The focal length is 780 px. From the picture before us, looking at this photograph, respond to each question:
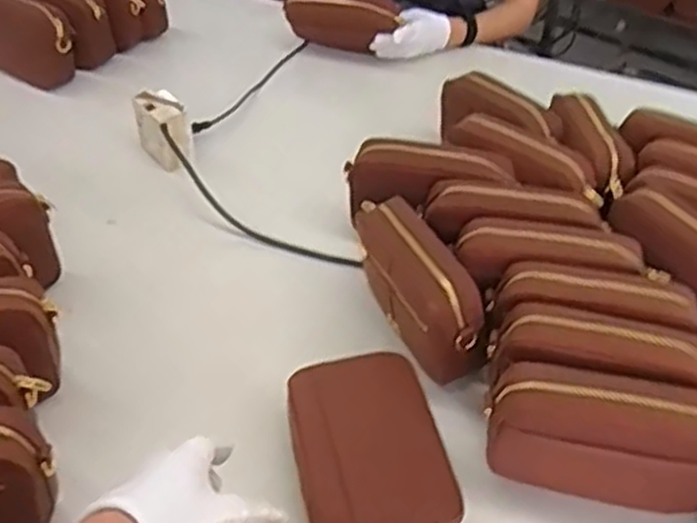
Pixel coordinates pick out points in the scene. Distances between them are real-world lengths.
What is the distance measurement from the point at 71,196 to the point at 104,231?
0.302 feet

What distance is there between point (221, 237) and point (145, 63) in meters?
0.477

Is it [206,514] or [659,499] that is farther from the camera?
[659,499]

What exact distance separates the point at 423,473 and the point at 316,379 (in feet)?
0.448

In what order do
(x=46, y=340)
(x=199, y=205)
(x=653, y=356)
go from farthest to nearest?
1. (x=199, y=205)
2. (x=46, y=340)
3. (x=653, y=356)

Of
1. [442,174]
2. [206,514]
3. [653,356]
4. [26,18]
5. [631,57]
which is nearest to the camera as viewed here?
[206,514]

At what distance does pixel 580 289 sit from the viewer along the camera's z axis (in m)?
0.731

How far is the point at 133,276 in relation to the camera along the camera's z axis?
911mm

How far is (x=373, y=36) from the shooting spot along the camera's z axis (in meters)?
1.288

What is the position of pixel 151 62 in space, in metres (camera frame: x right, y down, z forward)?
(-0.330, -0.334, 1.307)

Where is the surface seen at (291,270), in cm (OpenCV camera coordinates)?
(-6.8, 1.1, 92.6)

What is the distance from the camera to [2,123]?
1.165 m

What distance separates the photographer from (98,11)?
123.1 cm

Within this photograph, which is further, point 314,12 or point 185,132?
point 314,12

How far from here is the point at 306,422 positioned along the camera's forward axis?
691 millimetres

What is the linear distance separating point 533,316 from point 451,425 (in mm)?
141

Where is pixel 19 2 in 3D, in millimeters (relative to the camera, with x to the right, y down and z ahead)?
(-501, -396, 1192)

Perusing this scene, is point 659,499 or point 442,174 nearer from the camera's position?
point 659,499

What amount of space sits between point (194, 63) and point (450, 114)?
0.481m

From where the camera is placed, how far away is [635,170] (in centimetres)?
90.4

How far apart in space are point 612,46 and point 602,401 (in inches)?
89.83

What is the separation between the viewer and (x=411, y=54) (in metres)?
1.328

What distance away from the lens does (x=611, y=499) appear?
668 millimetres
